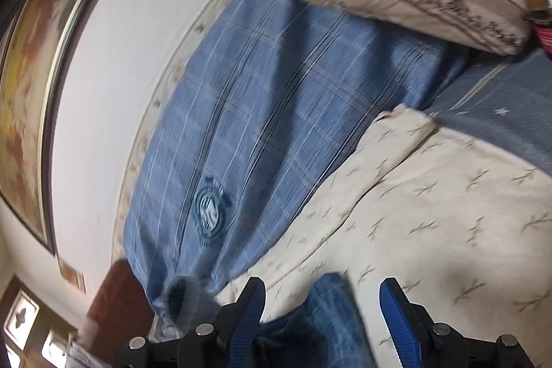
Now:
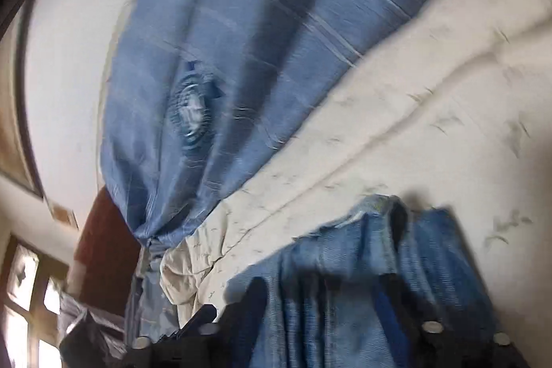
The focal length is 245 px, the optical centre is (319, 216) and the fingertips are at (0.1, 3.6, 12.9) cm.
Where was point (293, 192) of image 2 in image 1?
[281, 273]
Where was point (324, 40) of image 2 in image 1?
[297, 172]
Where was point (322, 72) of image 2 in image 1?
[297, 194]
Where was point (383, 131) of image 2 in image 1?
[328, 234]
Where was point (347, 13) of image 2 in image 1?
[310, 153]
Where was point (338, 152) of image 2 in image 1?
[305, 247]
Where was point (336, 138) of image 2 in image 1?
[303, 239]
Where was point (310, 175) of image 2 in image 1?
[290, 262]
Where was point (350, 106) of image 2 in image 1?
[311, 218]
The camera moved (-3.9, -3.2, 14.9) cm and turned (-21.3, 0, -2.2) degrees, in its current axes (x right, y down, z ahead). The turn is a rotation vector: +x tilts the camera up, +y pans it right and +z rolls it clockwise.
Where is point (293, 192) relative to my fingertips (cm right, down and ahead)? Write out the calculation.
Same point in image 1: (281, 273)
Lens distortion: too large to triangulate
Estimated depth: about 26.6 cm
Right of the camera = (x - centre x) * depth / focal length = (293 - 319) * 26.6 / 245 = -2.8 cm
Down from the camera = (y - centre y) * depth / focal length = (192 - 216) * 26.6 / 245 = -2.6 cm
Offset = (right, down, depth) - fingertips = (-2.8, -2.6, 26.6) - (0.1, 3.6, 12.9) = (-2.9, -6.2, 13.7) cm
Between the fingers? no
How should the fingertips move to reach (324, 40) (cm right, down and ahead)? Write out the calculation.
Same point in image 1: (297, 172)
Lens distortion: too large to triangulate
Estimated depth: about 22.3 cm
Right of the camera: about 0.6 cm
Down from the camera: about -19.8 cm
Offset = (right, down, depth) - fingertips = (0.6, -19.8, 22.3) - (0.1, 3.6, 12.9) = (0.5, -23.4, 9.4) cm
Between the fingers? no
